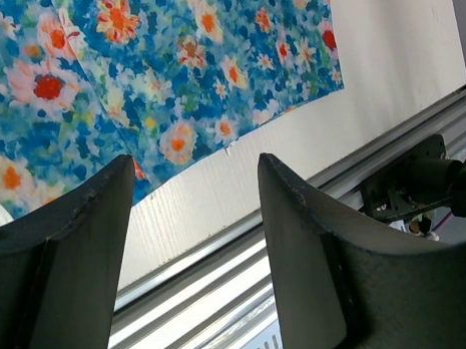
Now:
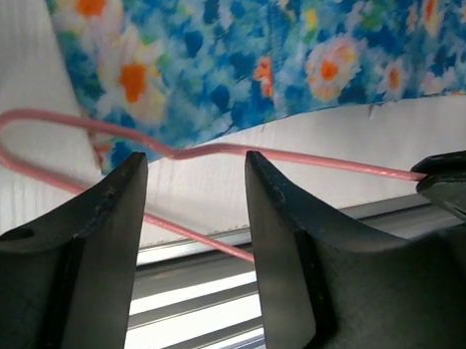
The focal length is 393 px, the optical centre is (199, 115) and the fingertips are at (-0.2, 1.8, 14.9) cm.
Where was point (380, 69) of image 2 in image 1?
[211, 129]
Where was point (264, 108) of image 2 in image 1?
[143, 186]
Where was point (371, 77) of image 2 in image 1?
[207, 137]
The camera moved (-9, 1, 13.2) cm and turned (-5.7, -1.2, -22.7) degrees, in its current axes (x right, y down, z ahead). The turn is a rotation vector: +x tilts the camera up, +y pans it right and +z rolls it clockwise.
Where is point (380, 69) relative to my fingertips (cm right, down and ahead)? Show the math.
Same point in image 1: (211, 129)
Lens distortion: small
Without the rotation = (211, 129) rotated by (5.7, 1.2, 22.7) degrees = (220, 96)
Shift in x = 220 - 380 = -160 px
Pixels from centre = 220 - 199 = 21 px
Depth = (focal length * move right - pixels from centre * move ahead) / shift = (393 * (-9) - 21 * 13.2) / (-160) = (-3537 - 277.2) / (-160) = -3814.2 / (-160) = 23.8 cm
Right of the camera = (x - centre x) * depth / focal length = (380 - 199) * 23.8 / 393 = 11.0 cm
Down from the camera = (y - centre y) * depth / focal length = (69 - 115) * 23.8 / 393 = -2.8 cm
Offset = (right, down, depth) - fingertips = (11.0, -2.8, 23.8) - (-0.2, 1.8, 14.9) = (11.2, -4.6, 8.9) cm
Between the fingers? no
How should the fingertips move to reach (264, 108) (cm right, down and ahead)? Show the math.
Same point in image 1: (143, 186)
Lens distortion: small
Without the rotation = (143, 186) rotated by (5.7, 1.2, 22.7) degrees = (137, 122)
Shift in x = 137 - 264 = -127 px
Pixels from centre = 137 - 199 = -62 px
Depth = (focal length * move right - pixels from centre * move ahead) / shift = (393 * (-9) - (-62) * 13.2) / (-127) = (-3537 - (-818.4)) / (-127) = -2718.6 / (-127) = 21.4 cm
Right of the camera = (x - centre x) * depth / focal length = (264 - 199) * 21.4 / 393 = 3.5 cm
Down from the camera = (y - centre y) * depth / focal length = (108 - 115) * 21.4 / 393 = -0.4 cm
Offset = (right, down, depth) - fingertips = (3.5, -0.4, 21.4) - (-0.2, 1.8, 14.9) = (3.7, -2.2, 6.5) cm
Between the fingers? no
